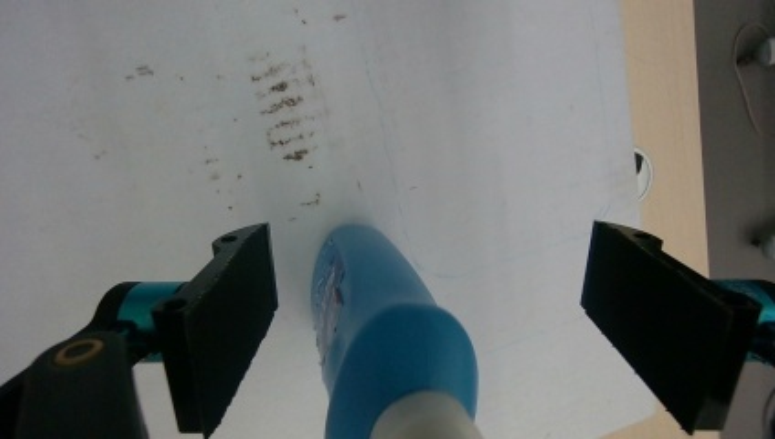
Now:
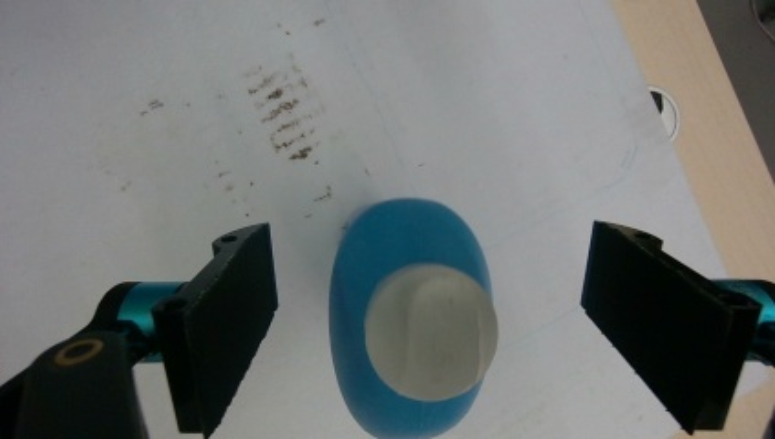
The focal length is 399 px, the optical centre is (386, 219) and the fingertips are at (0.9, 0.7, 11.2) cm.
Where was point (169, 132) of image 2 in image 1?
[156, 105]
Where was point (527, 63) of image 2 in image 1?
[534, 106]
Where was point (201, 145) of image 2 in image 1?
[191, 126]
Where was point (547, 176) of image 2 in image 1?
[527, 218]
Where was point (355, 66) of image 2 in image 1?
[368, 74]
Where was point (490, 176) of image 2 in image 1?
[476, 210]
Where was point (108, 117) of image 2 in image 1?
[87, 74]
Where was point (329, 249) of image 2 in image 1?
[310, 254]
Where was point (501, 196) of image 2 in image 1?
[482, 230]
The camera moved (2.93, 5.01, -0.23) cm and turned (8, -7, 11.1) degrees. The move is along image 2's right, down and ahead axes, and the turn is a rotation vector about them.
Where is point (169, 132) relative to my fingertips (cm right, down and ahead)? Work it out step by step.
Match in image 1: (156, 105)
Lens distortion: small
With the camera's turn undone = (156, 105) rotated by (-8, 7, -11.1) degrees = (210, 206)
Shift in y = 206 - 132 = 74 px
Pixels from centre = 206 - 219 = -13 px
Depth = (focal length * move down - pixels from centre * move ahead) / shift = (399 * 5.01 - (-13) * (-0.23)) / 74 = (1998.99 - 2.99) / 74 = 1996 / 74 = 27.0 cm
Right of the camera ~ -14.9 cm
Down from the camera ~ -5.9 cm
Offset = (right, down, depth) - fingertips = (-14.9, -5.9, 27.0) - (0.9, 0.7, 11.2) = (-15.8, -6.6, 15.8) cm
Is that point where the fingertips would close? no
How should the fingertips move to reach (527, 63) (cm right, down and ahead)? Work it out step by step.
Match in image 1: (534, 106)
Lens distortion: small
With the camera's turn undone = (534, 106) rotated by (-8, 7, -11.1) degrees = (566, 129)
Shift in y = 129 - 63 = 66 px
Pixels from centre = 129 - 219 = -90 px
Depth = (focal length * move down - pixels from centre * move ahead) / shift = (399 * 5.01 - (-90) * (-0.23)) / 66 = (1998.99 - 20.7) / 66 = 1978.29 / 66 = 30.0 cm
Right of the camera = (x - centre x) * depth / focal length = (527 - 386) * 30.0 / 399 = 10.6 cm
Down from the camera = (y - centre y) * depth / focal length = (63 - 219) * 30.0 / 399 = -11.7 cm
Offset = (right, down, depth) - fingertips = (10.6, -11.7, 30.0) - (0.9, 0.7, 11.2) = (9.7, -12.4, 18.8) cm
Is that point where the fingertips would close? no
